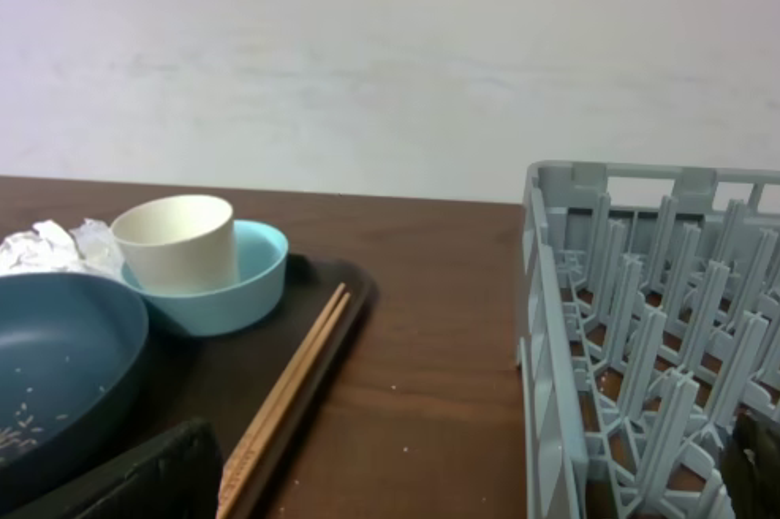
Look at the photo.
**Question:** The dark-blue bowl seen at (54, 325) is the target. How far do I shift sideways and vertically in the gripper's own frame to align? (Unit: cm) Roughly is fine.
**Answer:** 29 to the left, 11 down

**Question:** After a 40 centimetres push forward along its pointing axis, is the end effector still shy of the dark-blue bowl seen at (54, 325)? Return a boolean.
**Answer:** false

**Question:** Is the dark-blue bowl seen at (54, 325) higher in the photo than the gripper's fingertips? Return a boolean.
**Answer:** true

